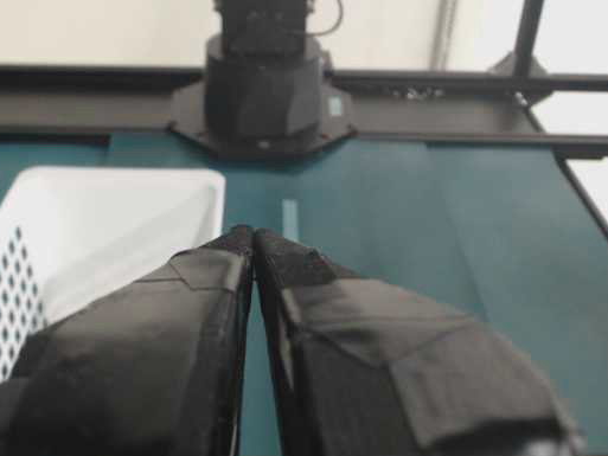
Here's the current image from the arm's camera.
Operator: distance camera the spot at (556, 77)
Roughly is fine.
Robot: 995 mm.
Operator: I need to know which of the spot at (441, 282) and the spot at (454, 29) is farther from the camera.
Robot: The spot at (454, 29).
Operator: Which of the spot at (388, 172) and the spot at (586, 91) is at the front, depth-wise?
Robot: The spot at (388, 172).
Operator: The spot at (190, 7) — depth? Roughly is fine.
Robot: 1459 mm.
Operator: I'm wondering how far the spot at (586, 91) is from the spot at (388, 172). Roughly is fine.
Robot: 379 mm.
